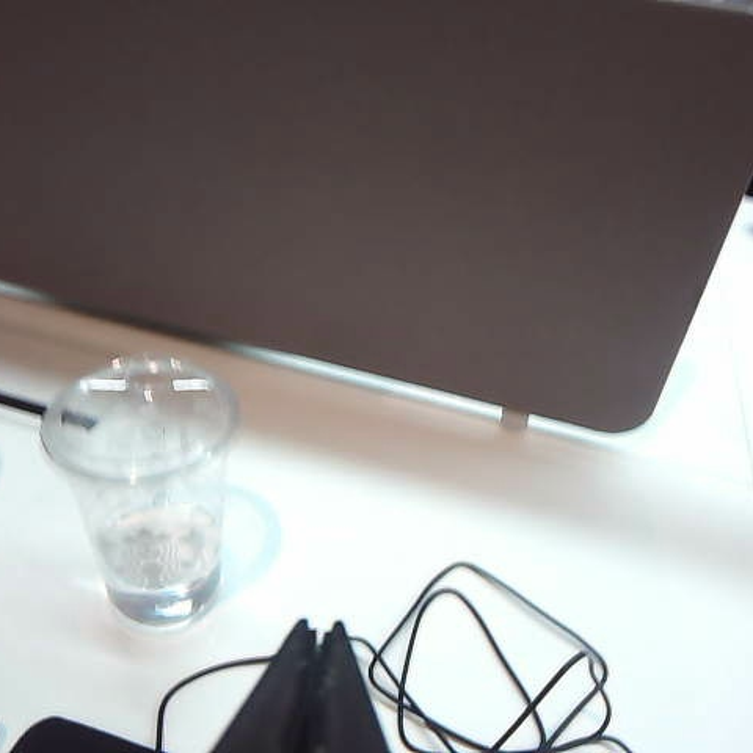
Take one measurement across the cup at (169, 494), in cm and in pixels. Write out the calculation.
Real size ≈ 15.4 cm
Endpoints: (113, 362), (213, 594)
Apparent size = √((213 − 113)² + (594 − 362)²) = 253 px
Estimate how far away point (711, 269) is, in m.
0.476
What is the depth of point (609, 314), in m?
0.513
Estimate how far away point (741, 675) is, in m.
0.442
